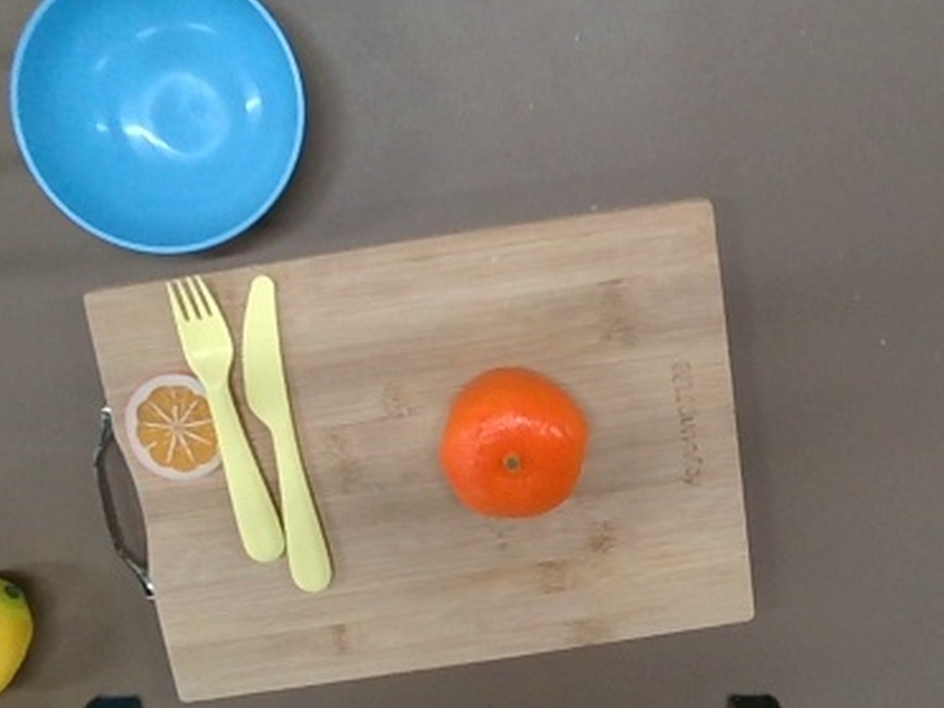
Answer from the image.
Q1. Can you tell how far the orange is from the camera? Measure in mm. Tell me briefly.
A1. Roughly 466 mm.

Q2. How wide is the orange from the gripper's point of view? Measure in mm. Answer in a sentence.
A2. My estimate is 69 mm.

